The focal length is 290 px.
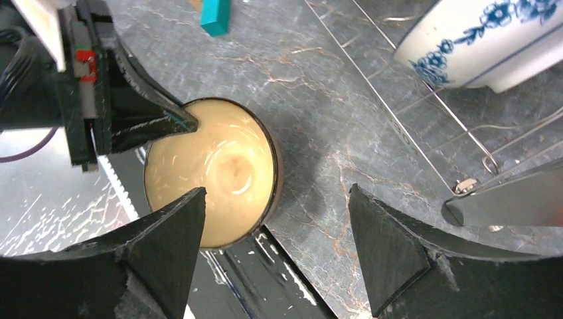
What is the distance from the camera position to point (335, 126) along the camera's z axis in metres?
0.282

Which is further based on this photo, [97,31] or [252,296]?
[252,296]

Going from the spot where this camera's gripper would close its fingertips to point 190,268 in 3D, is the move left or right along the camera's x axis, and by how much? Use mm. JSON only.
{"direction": "left", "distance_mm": 36}

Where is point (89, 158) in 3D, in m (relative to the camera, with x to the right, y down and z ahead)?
(-0.135, -0.001, 0.202)

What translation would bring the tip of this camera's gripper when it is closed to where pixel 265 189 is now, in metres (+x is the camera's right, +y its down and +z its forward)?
(-0.012, 0.010, 0.112)

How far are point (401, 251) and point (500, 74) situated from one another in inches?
5.23

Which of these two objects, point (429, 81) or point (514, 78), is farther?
point (429, 81)

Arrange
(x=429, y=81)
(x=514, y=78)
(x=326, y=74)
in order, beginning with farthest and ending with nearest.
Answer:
(x=326, y=74) > (x=429, y=81) > (x=514, y=78)

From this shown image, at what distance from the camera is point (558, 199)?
0.086m

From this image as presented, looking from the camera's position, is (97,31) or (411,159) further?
(411,159)

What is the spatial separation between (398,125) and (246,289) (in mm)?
213

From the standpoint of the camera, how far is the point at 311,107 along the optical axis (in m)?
0.296

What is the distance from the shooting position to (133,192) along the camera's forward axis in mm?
359

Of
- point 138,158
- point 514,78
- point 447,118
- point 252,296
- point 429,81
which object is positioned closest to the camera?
point 514,78

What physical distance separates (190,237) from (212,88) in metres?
0.264

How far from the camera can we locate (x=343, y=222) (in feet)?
0.856

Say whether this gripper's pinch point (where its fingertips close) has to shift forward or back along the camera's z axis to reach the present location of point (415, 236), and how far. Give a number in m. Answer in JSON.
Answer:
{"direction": "back", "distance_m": 0.068}

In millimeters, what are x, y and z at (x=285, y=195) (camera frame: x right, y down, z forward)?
(5, 35, 287)

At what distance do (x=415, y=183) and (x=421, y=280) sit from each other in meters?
0.191

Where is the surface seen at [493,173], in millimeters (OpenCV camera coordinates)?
(169, 11, 225)

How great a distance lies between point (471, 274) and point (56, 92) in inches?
8.47

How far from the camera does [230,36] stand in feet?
1.171

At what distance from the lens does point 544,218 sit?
0.100 metres

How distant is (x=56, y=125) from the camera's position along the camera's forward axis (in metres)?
0.183

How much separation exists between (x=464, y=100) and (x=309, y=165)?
14.7cm

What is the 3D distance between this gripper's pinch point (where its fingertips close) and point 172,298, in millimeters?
69

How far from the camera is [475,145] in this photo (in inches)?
9.23
